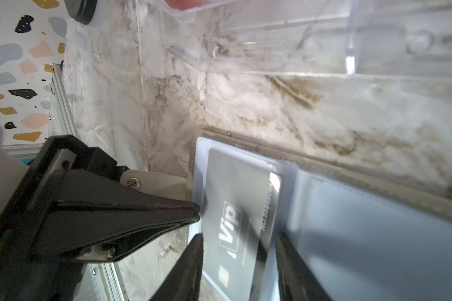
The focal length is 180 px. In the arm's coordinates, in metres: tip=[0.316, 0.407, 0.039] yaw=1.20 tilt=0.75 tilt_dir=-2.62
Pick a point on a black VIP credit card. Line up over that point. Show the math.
Black VIP credit card: pixel (242, 188)
Spot straight below the gripper: (251, 235)
Offset right in the picture: about -0.007 m
Offset up in the picture: about 0.025 m
Picture right, in the arm's axes = (cos(yaw), sin(yaw)) = (cos(1.20), sin(1.20)) = (0.362, 0.932)
Picture up, in the arm's axes = (-sin(yaw), cos(yaw)) = (-0.932, 0.362)
Move = offset right * picture right + offset up * picture up = -0.007 * (0.362, 0.932) + 0.025 * (-0.932, 0.362) = (-0.026, 0.003) m
New position = tip + move = (0.316, 0.407) + (-0.026, 0.003) = (0.290, 0.410) m
Distance to move = sqrt((-0.026)^2 + 0.003^2) = 0.026 m
Lined up already (within 0.02 m)? 0.026 >= 0.02, so no
